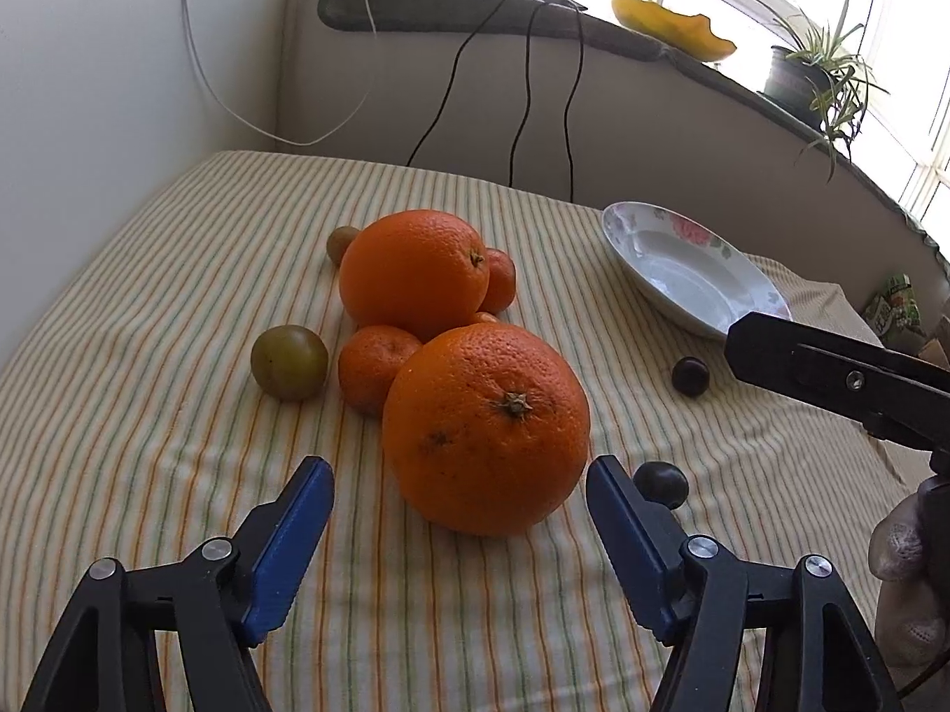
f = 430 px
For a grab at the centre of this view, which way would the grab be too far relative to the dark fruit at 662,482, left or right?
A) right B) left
B

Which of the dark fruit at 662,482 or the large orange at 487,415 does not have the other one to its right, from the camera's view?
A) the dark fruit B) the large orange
A

